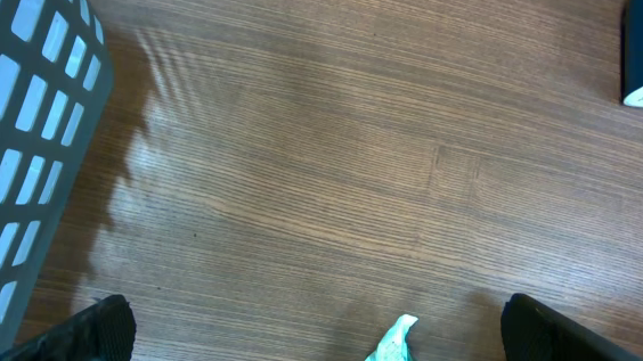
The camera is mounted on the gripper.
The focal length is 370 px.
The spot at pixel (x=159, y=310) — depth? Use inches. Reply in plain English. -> The distance from the camera to the spot at pixel (x=159, y=310) comes out to 10.3 inches.
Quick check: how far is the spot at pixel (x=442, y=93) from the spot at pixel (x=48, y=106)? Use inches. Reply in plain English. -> The distance of the spot at pixel (x=442, y=93) from the spot at pixel (x=48, y=106) is about 10.6 inches.
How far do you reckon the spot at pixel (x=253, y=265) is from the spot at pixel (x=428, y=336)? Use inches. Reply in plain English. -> The spot at pixel (x=428, y=336) lies at a distance from the spot at pixel (x=253, y=265) of about 5.7 inches.
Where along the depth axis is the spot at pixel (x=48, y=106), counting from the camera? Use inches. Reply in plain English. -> In this image, the depth of the spot at pixel (x=48, y=106) is roughly 7.4 inches.
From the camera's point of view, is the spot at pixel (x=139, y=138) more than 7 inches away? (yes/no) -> yes
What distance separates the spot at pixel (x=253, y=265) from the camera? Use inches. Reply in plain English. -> The spot at pixel (x=253, y=265) sits 10.7 inches from the camera.
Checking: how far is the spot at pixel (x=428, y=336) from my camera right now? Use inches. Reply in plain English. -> Seen from the camera, the spot at pixel (x=428, y=336) lies at a depth of 11.1 inches.
